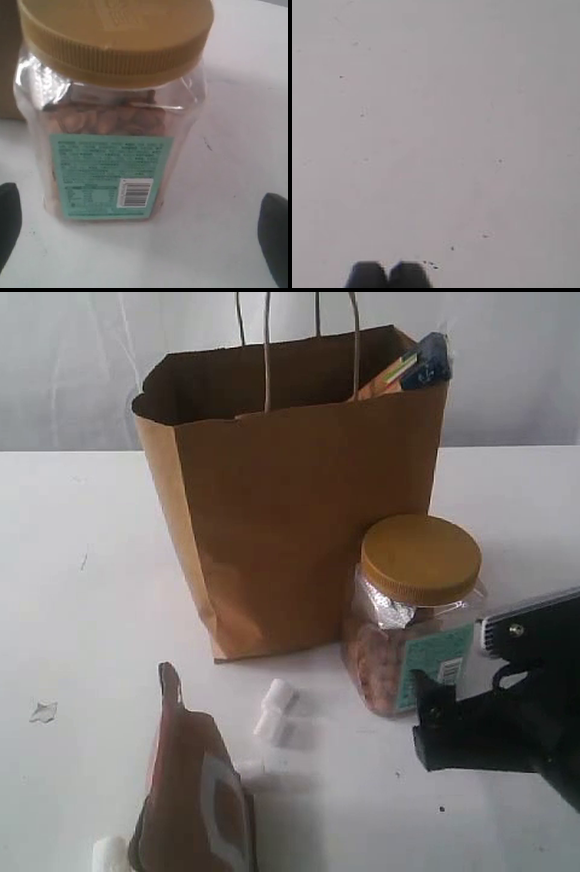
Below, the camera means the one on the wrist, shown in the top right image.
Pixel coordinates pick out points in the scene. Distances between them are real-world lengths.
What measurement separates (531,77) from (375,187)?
167mm

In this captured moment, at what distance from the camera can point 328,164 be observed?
1.331 feet

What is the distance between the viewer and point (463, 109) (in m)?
0.453

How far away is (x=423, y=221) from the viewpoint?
36.2 centimetres

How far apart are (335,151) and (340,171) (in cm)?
2.1

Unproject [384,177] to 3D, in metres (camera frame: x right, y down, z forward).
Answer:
(-0.032, 0.021, 0.394)

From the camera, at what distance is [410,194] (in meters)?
0.381

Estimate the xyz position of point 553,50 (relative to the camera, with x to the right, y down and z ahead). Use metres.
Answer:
(0.093, -0.074, 0.518)

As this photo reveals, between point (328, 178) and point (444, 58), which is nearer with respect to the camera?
point (328, 178)

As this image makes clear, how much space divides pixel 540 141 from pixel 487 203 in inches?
2.78

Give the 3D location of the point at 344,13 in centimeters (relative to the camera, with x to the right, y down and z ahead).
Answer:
(-8.5, -12.1, 58.5)

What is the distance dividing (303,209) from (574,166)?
0.167 meters

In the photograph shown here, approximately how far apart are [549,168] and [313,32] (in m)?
0.263

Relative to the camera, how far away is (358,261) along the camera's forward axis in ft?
1.107

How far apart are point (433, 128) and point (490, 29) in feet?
0.505

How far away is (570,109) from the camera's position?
451 millimetres

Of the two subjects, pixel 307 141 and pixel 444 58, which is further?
pixel 444 58

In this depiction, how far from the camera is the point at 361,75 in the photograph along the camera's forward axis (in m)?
0.494

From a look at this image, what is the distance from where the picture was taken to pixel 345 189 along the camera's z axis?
1.265ft

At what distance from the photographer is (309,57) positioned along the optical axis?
51.9cm
